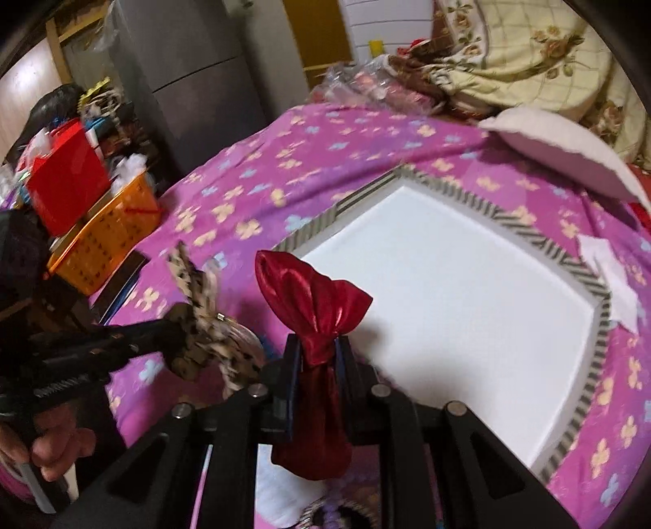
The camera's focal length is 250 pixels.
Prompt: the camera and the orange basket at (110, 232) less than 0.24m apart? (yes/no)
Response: no

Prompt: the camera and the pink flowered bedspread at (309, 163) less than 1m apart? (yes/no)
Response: yes

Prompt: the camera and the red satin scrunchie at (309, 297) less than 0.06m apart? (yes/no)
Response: no

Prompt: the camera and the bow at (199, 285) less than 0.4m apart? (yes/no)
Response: yes

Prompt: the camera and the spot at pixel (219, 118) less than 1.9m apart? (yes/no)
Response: yes

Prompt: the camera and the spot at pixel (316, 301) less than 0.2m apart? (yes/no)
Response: yes

